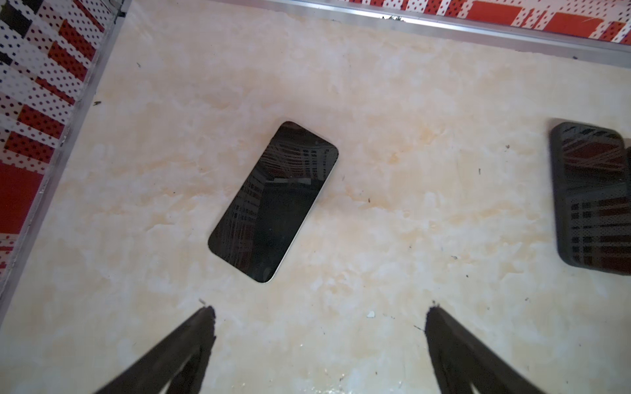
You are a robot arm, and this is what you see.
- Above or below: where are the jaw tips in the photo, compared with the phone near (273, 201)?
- In the photo, the jaw tips are below the phone near (273, 201).
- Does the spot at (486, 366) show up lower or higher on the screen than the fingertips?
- In the photo, the spot at (486, 366) appears lower than the fingertips.
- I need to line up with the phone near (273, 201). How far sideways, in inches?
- Around 1.7 in left.
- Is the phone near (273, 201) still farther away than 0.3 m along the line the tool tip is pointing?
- No
